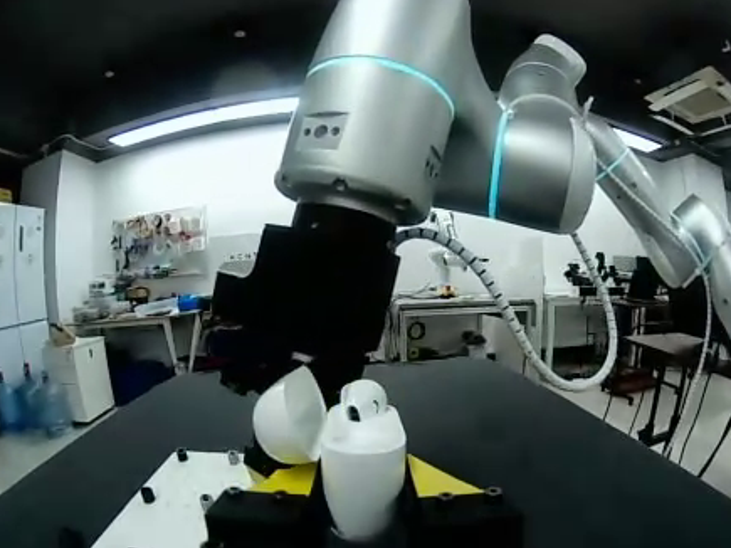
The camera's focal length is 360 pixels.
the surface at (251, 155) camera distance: 317 cm.
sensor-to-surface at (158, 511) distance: 20 cm.
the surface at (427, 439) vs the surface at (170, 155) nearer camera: The surface at (427, 439).
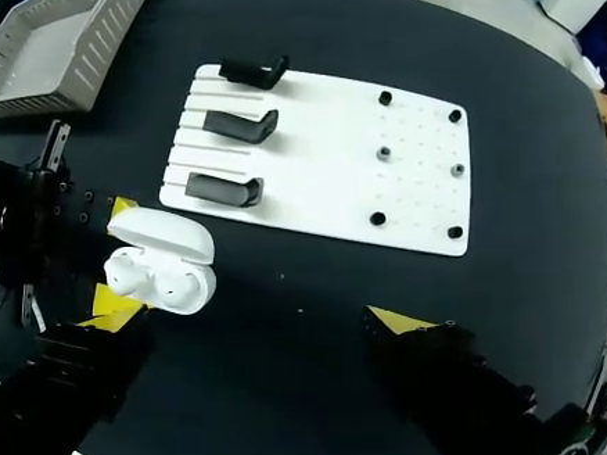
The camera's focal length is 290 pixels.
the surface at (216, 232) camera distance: 26 cm.
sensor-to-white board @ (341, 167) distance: 26 cm.
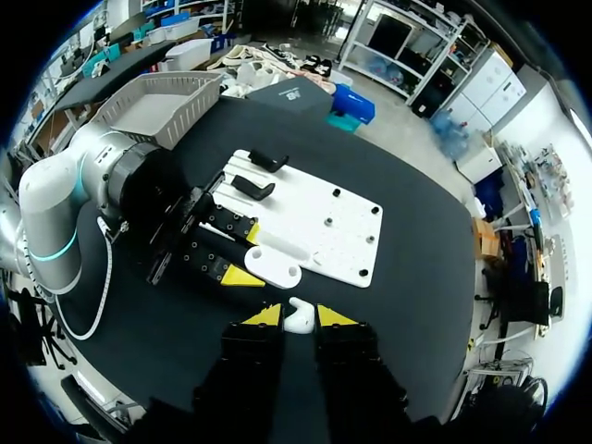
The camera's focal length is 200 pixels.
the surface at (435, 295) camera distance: 33 cm.
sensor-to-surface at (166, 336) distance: 21 cm.
